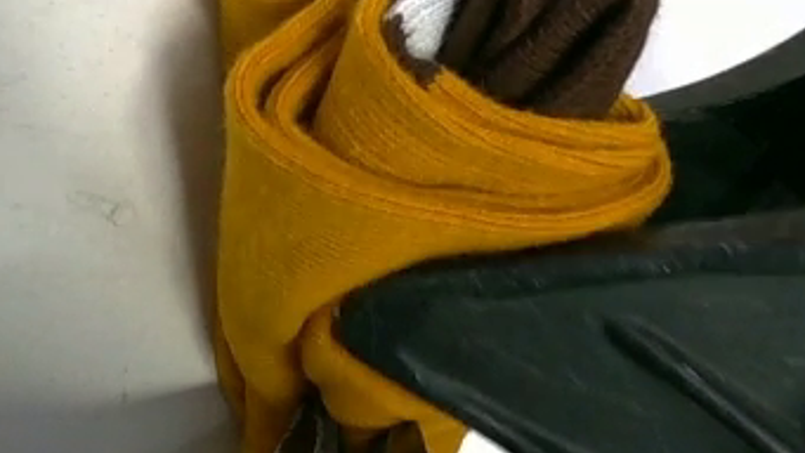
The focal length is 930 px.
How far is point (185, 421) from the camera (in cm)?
14.2
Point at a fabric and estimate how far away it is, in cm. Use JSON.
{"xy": [371, 166], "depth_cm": 11.1}
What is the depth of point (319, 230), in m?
0.113
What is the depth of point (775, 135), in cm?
15.9
